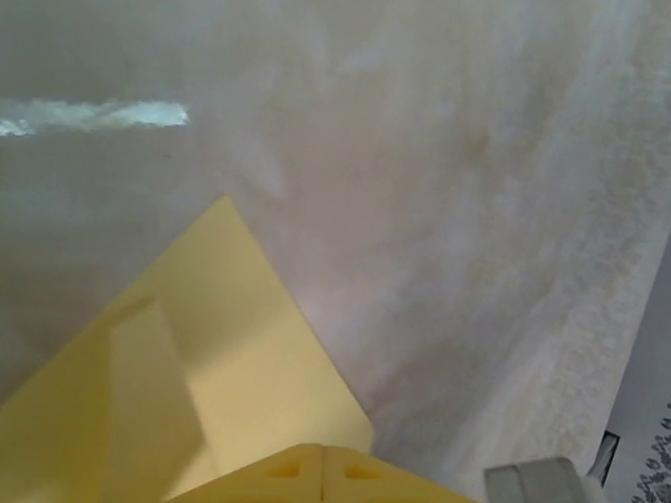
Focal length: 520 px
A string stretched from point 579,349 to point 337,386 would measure 25.9 cm.
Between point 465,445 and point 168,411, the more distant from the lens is point 465,445.
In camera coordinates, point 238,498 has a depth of 6.8 cm.
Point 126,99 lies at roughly 7.8 cm from the camera.
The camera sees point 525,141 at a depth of 18.7 cm.
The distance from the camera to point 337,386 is 14.2 cm.
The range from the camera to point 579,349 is 34.4 cm.
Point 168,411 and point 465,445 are 17.2 cm apart.
